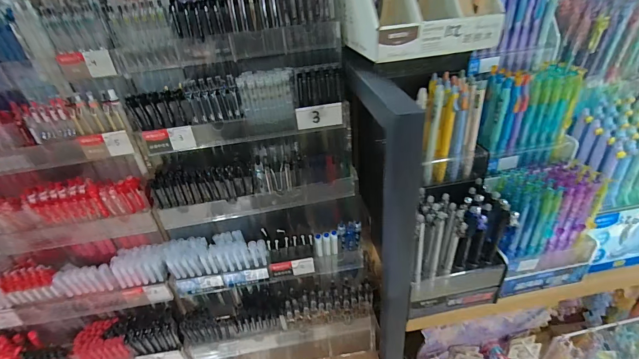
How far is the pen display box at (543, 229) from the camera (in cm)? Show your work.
Edge pixels: (547, 165), (547, 287)
Physical size ≈ 17.6 cm
Size in the image = 287 − 165 = 122 px
Focal length ≈ 330 px
Depth = focal length × physical size / size in the image = 330 × 17.6 / 122 = 47.6 cm
